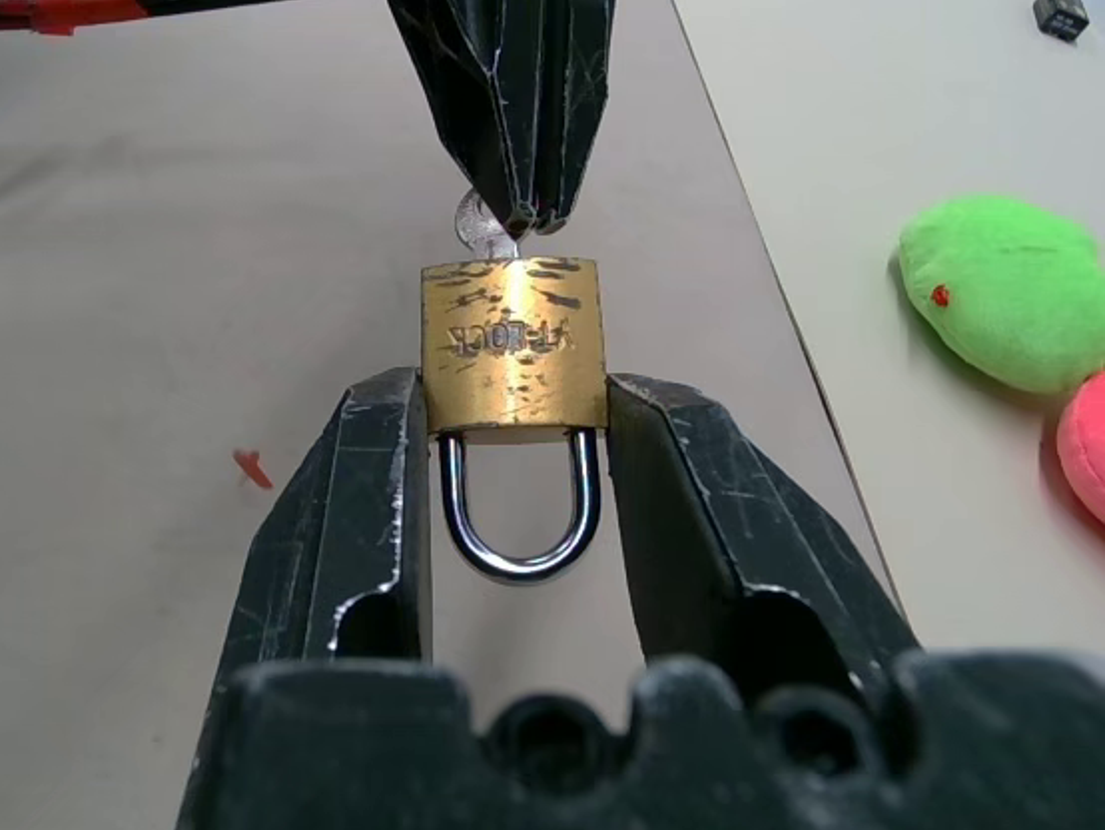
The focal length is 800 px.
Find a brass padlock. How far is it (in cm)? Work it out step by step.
Position in the image: (513, 334)
Edges: (509, 261), (522, 582)
Size in pixels = sqrt((522 - 509)^2 + (582 - 261)^2) = 321 px
Physical size ≈ 4.3 cm
Depth = focal length * physical size / size in pixels = 800 * 4.3 / 321 = 10.7 cm
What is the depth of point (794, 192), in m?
0.386
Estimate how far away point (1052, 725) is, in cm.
5.4
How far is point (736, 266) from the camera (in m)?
0.344
